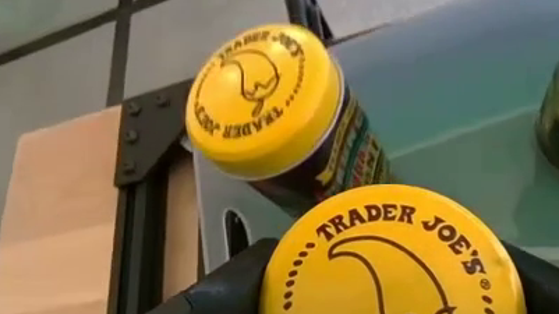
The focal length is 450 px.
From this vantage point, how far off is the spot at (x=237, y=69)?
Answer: About 14.5 cm from the camera.
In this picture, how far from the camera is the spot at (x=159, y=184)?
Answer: It's roughly 27.3 cm from the lens.
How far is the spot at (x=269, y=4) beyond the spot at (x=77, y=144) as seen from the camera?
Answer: The spot at (x=269, y=4) is farther by 118.8 cm.
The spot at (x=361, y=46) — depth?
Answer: 23.3 cm from the camera.
